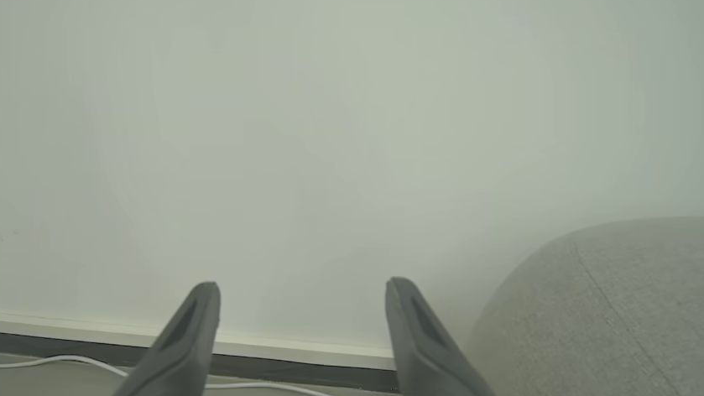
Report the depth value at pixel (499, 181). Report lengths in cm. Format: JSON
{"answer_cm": 42.7}
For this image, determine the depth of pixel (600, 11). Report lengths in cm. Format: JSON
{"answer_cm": 36.3}
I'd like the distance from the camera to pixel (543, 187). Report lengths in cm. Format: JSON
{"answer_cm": 42.9}
